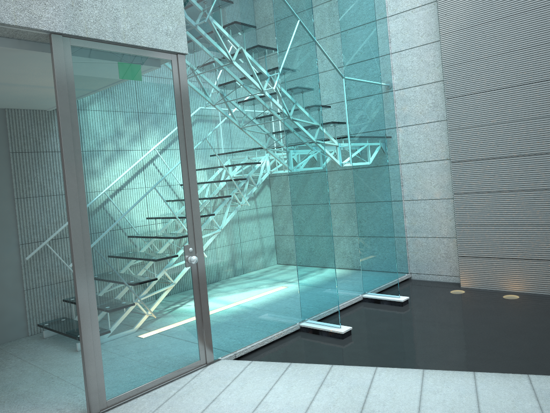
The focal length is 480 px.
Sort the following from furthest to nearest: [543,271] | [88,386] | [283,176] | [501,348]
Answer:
[543,271]
[283,176]
[501,348]
[88,386]

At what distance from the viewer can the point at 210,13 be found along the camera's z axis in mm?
3320

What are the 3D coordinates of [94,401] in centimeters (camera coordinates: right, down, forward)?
(-97, 114, 256)

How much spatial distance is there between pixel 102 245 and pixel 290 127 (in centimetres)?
177

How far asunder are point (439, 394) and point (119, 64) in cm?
252

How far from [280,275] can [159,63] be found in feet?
5.91

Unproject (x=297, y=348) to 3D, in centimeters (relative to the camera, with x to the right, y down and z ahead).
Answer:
(16, 115, 345)

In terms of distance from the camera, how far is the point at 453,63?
4.59 m

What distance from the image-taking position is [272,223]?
3.67 metres

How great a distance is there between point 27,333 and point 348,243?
297cm

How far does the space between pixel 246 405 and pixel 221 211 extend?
1.28m

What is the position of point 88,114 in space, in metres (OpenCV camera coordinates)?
(-1.03, -0.41, 2.63)

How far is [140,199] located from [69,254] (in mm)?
2064

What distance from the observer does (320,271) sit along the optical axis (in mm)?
3704

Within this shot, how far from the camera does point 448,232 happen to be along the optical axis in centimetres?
494

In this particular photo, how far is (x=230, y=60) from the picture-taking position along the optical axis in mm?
3437

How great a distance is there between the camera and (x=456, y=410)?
2273 mm

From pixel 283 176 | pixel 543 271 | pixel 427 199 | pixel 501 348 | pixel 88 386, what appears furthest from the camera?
pixel 427 199

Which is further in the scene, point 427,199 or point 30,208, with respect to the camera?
point 427,199

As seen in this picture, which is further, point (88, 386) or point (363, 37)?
point (363, 37)

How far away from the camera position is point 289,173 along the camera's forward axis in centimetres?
384

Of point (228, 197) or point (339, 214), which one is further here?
point (339, 214)

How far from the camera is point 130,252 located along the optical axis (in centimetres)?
278
